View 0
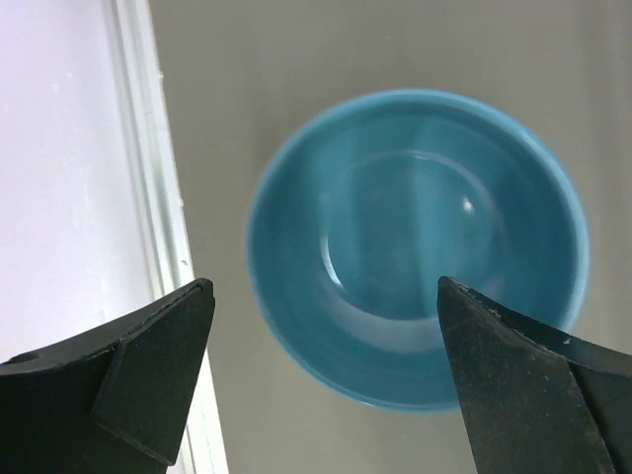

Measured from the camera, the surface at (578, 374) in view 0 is 0.066 m away.
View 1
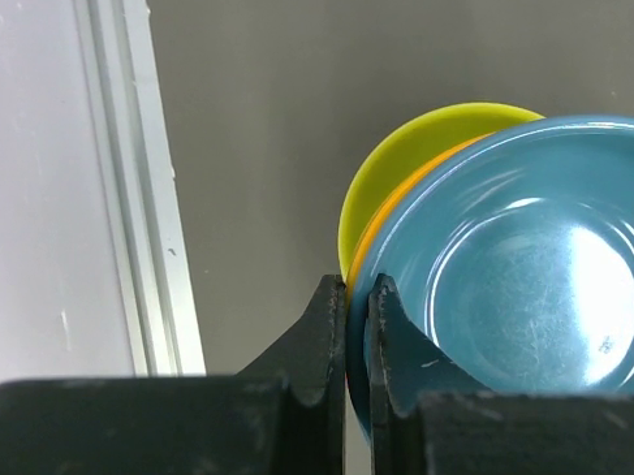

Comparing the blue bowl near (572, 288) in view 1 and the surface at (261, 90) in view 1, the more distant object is the surface at (261, 90) in view 1.
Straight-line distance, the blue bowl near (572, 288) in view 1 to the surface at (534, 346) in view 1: 0.022 m.
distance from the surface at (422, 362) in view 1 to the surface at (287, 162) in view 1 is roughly 0.206 m
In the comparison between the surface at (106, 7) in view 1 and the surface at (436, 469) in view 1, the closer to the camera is the surface at (436, 469) in view 1.
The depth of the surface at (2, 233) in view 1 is 0.292 m.
